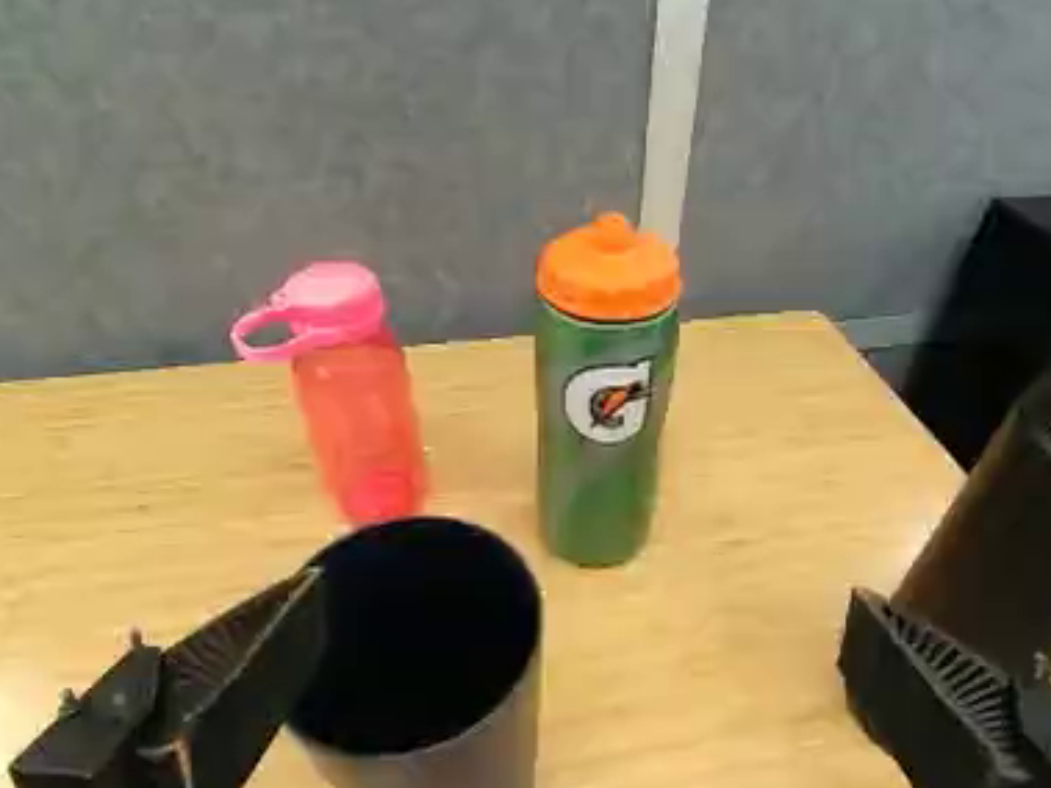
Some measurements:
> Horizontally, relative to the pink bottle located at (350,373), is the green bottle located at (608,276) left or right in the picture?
right
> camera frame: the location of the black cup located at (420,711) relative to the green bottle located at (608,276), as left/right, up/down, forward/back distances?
left: 87 millimeters, down: 201 millimeters, back: 3 millimeters
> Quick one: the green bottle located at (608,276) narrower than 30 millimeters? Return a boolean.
false
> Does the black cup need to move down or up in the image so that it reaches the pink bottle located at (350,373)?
up
